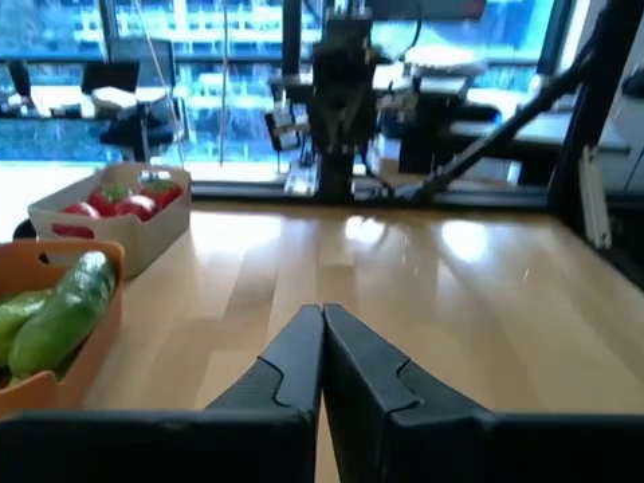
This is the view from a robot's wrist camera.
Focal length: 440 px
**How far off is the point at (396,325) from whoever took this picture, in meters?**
0.446 m

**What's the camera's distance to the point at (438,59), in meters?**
1.117 m

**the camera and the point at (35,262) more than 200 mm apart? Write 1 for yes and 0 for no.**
1

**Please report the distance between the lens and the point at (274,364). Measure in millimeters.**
70 mm

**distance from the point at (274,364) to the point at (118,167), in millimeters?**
671 mm

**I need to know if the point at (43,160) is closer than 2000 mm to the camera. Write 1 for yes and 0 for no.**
0

